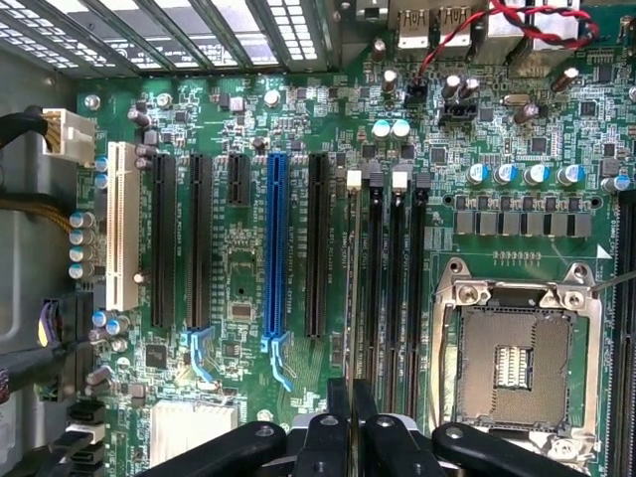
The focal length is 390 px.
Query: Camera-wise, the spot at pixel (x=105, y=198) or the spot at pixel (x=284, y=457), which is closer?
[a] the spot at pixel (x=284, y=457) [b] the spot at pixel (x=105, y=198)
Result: [a] the spot at pixel (x=284, y=457)
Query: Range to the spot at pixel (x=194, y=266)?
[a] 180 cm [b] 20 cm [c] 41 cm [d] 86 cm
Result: [b] 20 cm
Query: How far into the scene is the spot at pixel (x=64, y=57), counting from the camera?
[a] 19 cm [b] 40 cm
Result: [a] 19 cm
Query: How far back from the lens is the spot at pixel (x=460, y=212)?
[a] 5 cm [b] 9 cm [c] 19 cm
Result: [c] 19 cm
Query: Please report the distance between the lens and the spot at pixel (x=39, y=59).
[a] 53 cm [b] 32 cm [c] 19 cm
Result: [c] 19 cm
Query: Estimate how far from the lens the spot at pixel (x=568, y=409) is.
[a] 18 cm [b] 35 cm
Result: [a] 18 cm
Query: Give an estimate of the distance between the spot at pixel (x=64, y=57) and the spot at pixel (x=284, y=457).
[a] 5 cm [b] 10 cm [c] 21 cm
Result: [c] 21 cm
